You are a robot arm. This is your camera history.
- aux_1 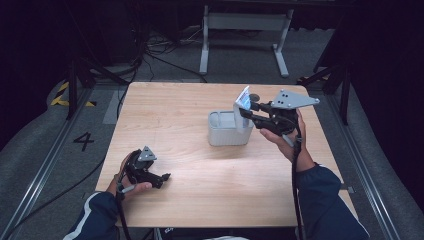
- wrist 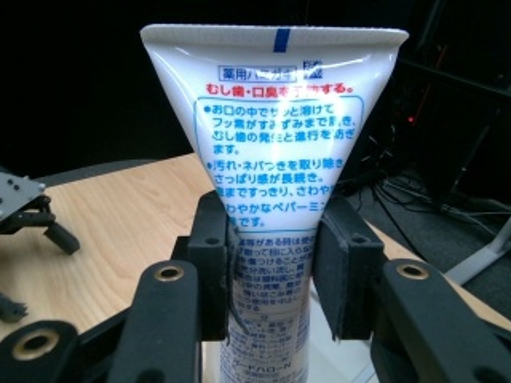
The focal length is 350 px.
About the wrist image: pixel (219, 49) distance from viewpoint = 3.0 inches.
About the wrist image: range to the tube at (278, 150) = 3.2 inches.
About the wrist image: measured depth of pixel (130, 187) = 20.6 inches.
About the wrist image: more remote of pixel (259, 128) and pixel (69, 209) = Pixel (69, 209).
